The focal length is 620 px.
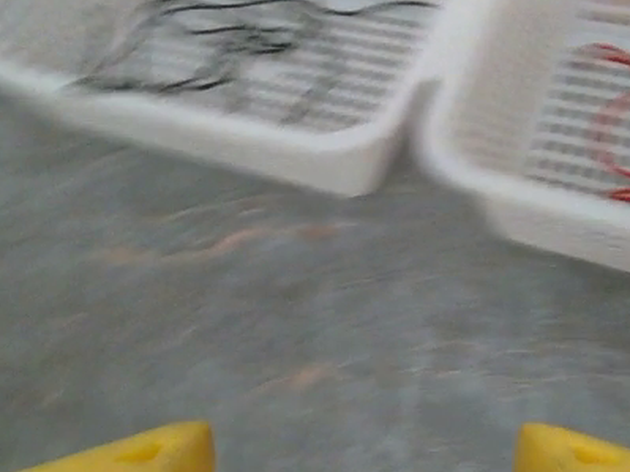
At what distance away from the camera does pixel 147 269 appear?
0.426 m

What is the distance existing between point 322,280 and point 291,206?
2.52 inches

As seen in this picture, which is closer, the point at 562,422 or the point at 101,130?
the point at 562,422

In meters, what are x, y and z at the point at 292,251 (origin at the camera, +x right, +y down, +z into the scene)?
(-0.014, 0.010, 0.408)

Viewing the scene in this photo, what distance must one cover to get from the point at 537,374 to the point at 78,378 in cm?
27.5

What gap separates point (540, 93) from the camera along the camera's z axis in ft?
1.360

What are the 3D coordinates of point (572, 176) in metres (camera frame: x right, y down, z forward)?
(0.166, -0.039, 0.384)

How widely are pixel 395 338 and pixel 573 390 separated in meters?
0.102

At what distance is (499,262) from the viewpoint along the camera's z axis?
371 millimetres

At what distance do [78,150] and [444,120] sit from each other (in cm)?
31.9

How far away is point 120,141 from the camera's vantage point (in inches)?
19.57

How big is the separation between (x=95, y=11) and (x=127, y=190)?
0.573 ft

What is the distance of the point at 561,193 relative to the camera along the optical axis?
0.267m

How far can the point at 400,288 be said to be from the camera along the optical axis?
37.7cm

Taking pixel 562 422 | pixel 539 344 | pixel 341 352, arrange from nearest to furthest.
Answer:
pixel 562 422
pixel 539 344
pixel 341 352

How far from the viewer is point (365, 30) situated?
0.499 metres

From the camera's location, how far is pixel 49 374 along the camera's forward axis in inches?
15.73

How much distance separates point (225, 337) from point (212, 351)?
0.011 metres

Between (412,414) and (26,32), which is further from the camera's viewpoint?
(26,32)

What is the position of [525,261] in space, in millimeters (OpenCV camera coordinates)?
(128, 15, 367)

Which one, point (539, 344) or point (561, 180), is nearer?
point (539, 344)

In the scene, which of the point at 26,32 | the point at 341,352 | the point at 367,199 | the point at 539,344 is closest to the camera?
the point at 539,344

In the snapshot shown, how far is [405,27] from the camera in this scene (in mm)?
491
